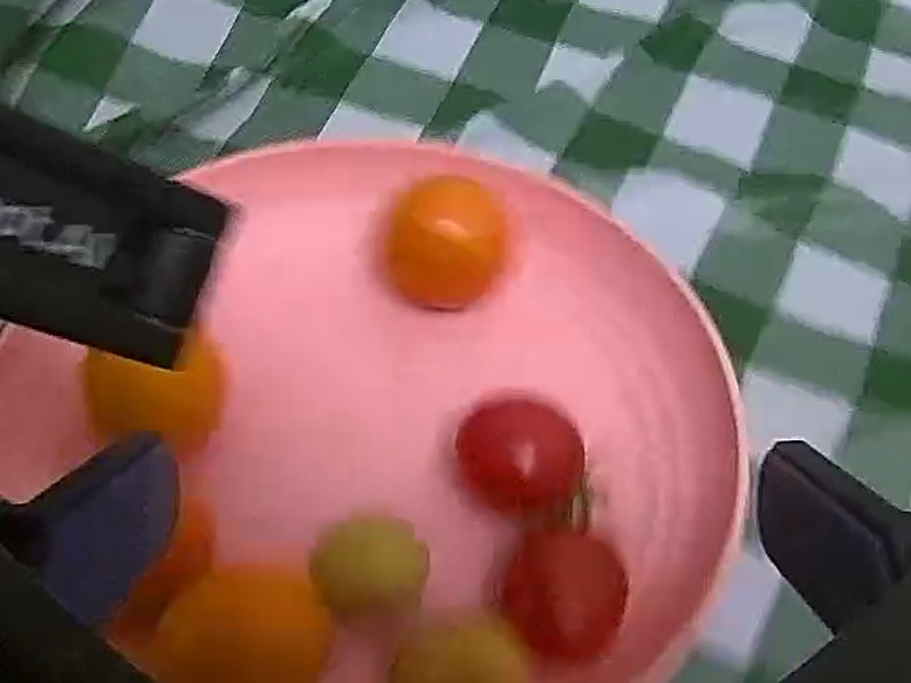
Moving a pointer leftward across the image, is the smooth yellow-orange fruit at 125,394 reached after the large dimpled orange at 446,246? yes
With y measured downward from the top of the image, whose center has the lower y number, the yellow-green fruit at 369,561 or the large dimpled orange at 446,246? the large dimpled orange
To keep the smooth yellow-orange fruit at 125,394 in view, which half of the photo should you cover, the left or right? right
